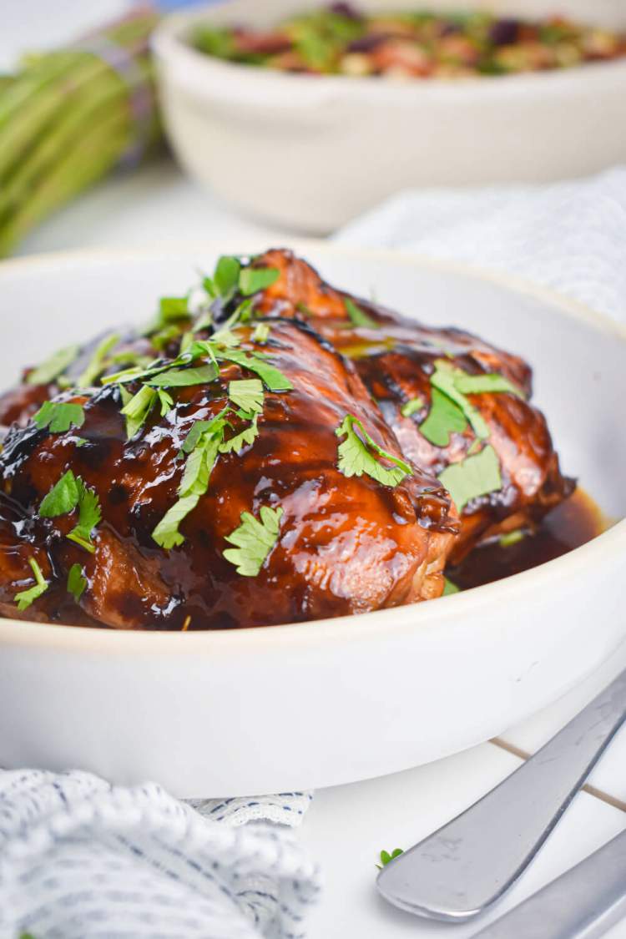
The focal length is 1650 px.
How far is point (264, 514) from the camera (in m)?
0.367
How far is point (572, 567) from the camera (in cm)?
37.0
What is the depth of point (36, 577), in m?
0.388
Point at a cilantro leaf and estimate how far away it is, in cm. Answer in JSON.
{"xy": [457, 396], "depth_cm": 44.6}
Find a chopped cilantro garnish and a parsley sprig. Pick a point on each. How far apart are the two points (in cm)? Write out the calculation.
Chopped cilantro garnish: at (191, 478), depth ≈ 37.3 cm
Parsley sprig: at (70, 502), depth ≈ 38.5 cm
Gap in the image plane ≈ 3.0 cm
Depth gap = 38.5 - 37.3 = 1.2 cm
Distance = sqrt(gap in the image plane^2 + depth gap^2) = sqrt(3.0^2 + 1.2^2) = 3.2 cm
